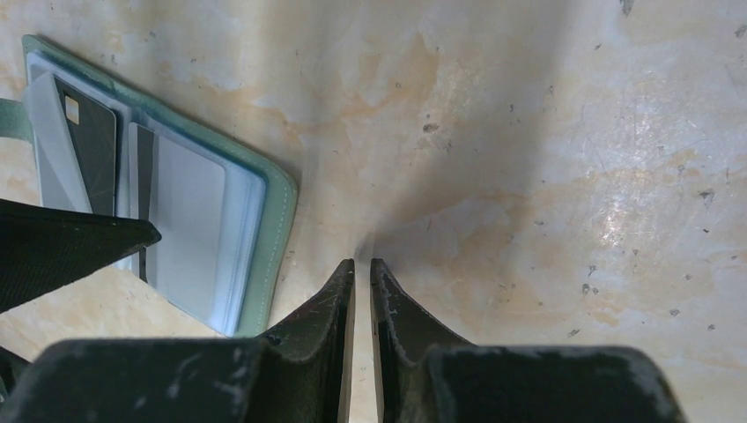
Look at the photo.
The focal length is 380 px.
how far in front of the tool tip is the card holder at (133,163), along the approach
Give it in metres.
0.047 m.
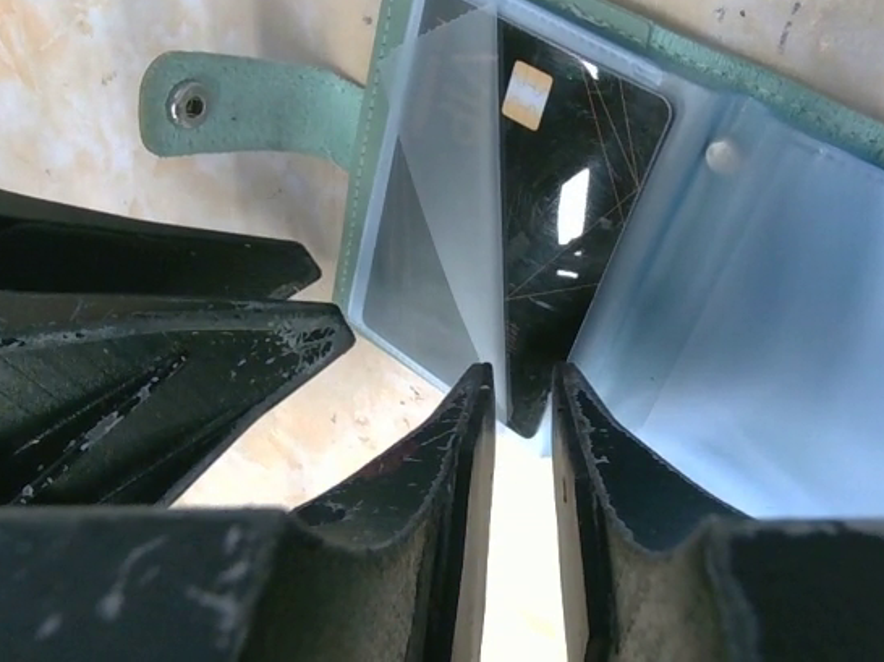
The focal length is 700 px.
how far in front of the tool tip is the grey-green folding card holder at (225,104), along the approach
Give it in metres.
0.047 m.
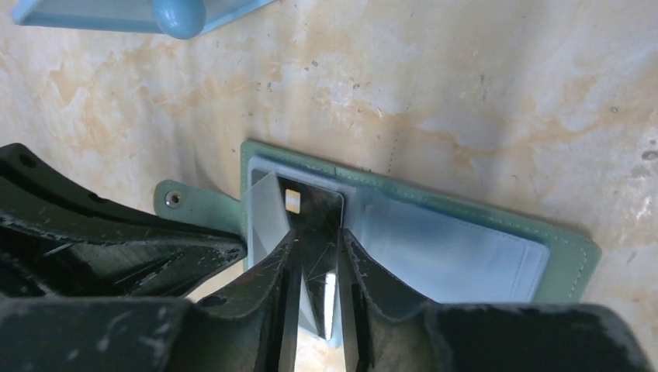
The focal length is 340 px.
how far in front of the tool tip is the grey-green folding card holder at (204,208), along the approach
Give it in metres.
0.050 m.
